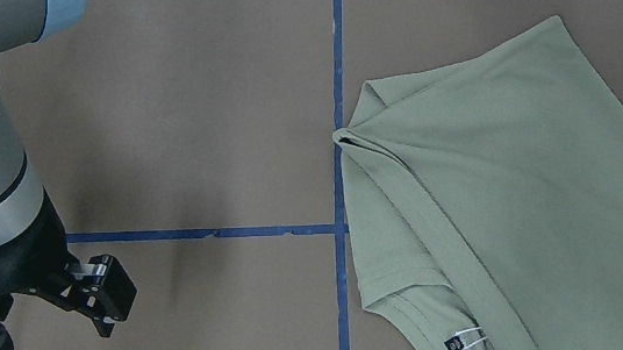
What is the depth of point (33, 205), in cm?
54.3
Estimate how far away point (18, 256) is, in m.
0.55
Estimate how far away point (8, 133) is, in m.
0.50
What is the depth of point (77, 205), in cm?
83.4
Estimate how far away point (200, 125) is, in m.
0.88
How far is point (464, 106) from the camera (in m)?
0.88
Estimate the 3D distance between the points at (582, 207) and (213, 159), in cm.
39.6
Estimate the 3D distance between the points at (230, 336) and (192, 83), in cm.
28.4
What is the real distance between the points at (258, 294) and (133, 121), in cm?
24.1
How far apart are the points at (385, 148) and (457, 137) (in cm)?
8.1
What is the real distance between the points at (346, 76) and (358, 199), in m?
0.15
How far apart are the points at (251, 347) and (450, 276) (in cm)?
20.7
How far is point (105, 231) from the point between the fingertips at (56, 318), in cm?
14.6
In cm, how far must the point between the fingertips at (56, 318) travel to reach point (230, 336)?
16.6
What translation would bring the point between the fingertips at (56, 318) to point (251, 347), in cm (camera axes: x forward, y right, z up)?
9.3, 15.1, -5.1
